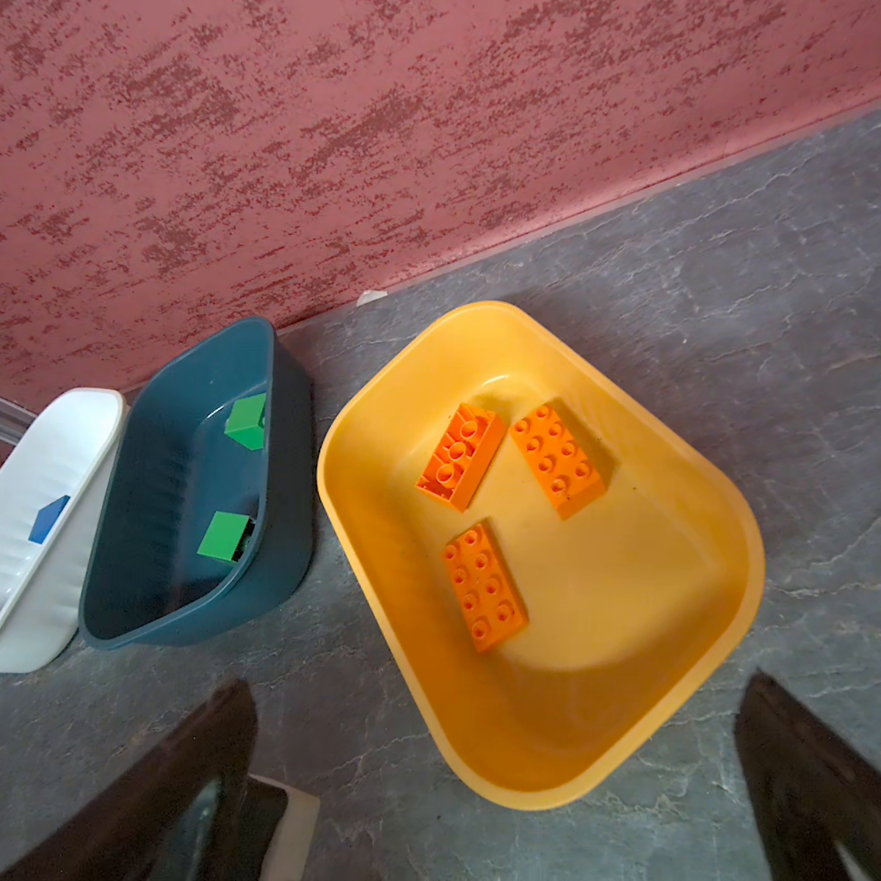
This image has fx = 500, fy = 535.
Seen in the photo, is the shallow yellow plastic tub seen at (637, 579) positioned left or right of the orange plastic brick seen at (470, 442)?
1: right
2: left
1
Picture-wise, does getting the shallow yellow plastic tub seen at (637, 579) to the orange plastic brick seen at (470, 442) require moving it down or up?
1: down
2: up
2
